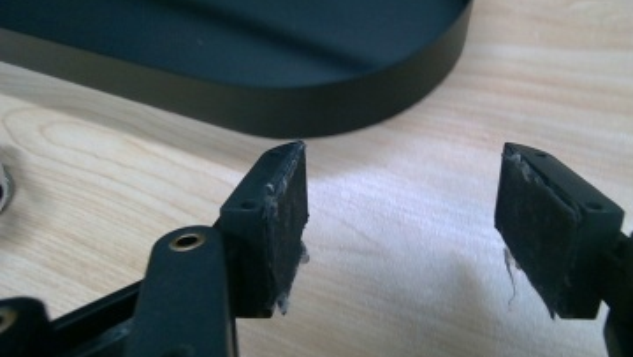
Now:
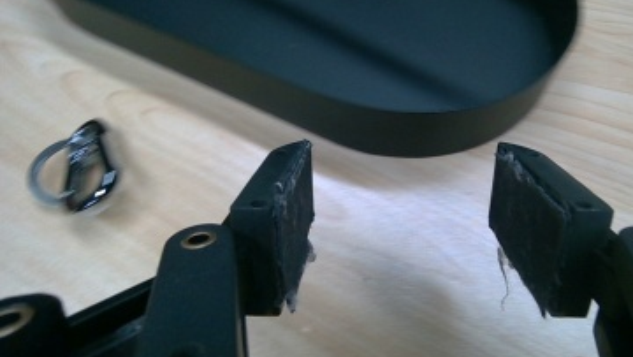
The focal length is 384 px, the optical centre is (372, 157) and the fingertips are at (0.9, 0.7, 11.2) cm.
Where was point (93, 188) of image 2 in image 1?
out of view
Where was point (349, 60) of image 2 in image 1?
[260, 49]
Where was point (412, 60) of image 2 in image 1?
[325, 41]
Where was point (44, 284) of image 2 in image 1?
out of view
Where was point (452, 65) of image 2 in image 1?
[366, 41]
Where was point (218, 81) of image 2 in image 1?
[117, 85]
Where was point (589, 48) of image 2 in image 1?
[504, 8]
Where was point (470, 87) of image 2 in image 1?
[384, 59]
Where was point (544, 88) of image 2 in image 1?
[461, 52]
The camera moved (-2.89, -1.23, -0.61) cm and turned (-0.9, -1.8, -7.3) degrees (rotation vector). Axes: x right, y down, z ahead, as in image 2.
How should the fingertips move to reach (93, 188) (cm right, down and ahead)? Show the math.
Same point in image 1: out of view, so can't triangulate
Depth by eye ~ 14.7 cm
Right of the camera = (x - centre x) * depth / focal length = (93 - 372) * 14.7 / 384 = -10.7 cm
Down from the camera = (y - centre y) * depth / focal length = (188 - 157) * 14.7 / 384 = 1.2 cm
From the fingertips = (right, down, depth) - fingertips = (-10.7, 1.2, 14.7) - (0.9, 0.7, 11.2) = (-11.6, 0.5, 3.5) cm
Is that point where the fingertips would close? no
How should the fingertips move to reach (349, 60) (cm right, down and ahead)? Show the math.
Same point in image 1: (260, 49)
Lens distortion: small
Corrected for the turn = (260, 49) rotated by (0.9, 1.8, 7.3) degrees = (287, 31)
Shift in x = 287 - 349 = -62 px
Pixels from centre = 287 - 372 = -85 px
Depth = (focal length * move right - pixels from centre * move ahead) / shift = (384 * (-2.89) - (-85) * (-0.61)) / (-62) = (-1109.76 - 51.85) / (-62) = -1161.61 / (-62) = 18.7 cm
Right of the camera = (x - centre x) * depth / focal length = (349 - 372) * 18.7 / 384 = -1.1 cm
Down from the camera = (y - centre y) * depth / focal length = (60 - 157) * 18.7 / 384 = -4.7 cm
From the fingertips = (right, down, depth) - fingertips = (-1.1, -4.7, 18.7) - (0.9, 0.7, 11.2) = (-2.0, -5.4, 7.5) cm
Is that point where the fingertips would close? no
